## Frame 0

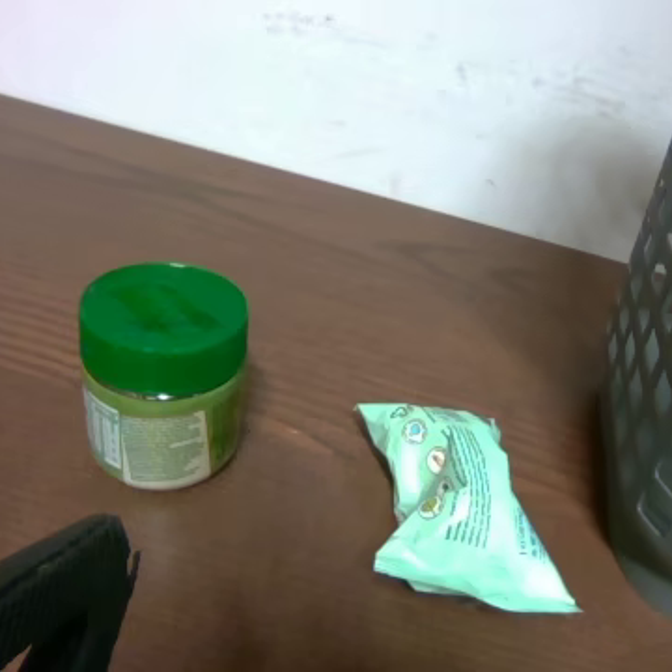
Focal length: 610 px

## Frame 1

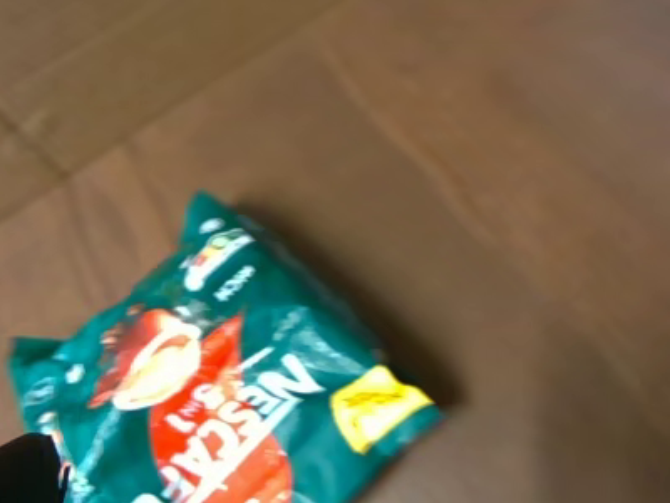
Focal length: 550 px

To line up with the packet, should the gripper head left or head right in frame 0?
Right.
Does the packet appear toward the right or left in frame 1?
Left.
